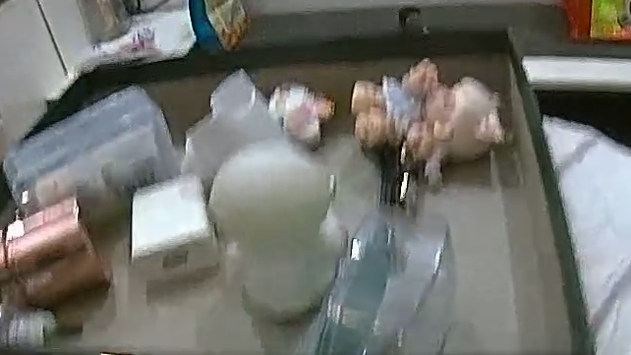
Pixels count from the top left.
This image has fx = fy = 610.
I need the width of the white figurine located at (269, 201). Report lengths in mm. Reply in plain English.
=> The breadth of the white figurine located at (269, 201) is about 43 millimetres.
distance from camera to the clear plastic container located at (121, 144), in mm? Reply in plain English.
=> The clear plastic container located at (121, 144) is at a depth of 307 millimetres.
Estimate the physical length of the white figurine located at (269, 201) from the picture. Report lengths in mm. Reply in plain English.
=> The estimated length of the white figurine located at (269, 201) is 72 millimetres.
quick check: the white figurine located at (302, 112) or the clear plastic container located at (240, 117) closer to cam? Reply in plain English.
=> Of the white figurine located at (302, 112) and the clear plastic container located at (240, 117), the shallower in depth is the clear plastic container.
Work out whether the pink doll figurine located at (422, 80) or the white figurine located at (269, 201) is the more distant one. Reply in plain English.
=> Comparing the pink doll figurine located at (422, 80) with the white figurine located at (269, 201), the object at greater depth is the pink doll figurine.
